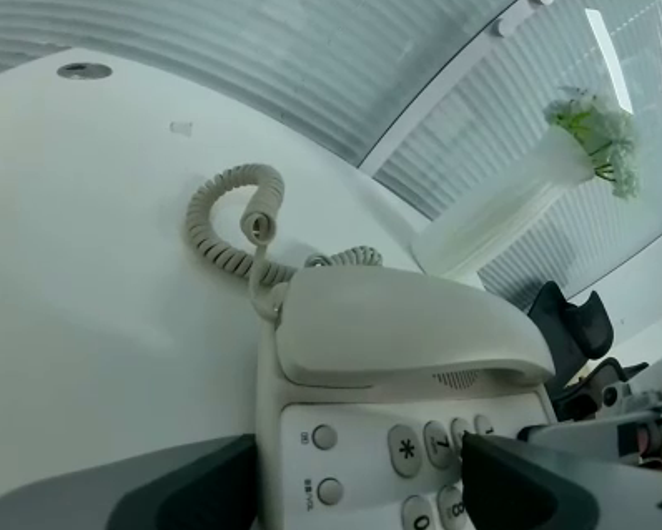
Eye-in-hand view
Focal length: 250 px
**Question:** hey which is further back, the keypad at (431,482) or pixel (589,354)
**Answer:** pixel (589,354)

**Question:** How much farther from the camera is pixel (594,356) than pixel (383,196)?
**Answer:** 22.1 cm

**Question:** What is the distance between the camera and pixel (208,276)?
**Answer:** 14.0 cm

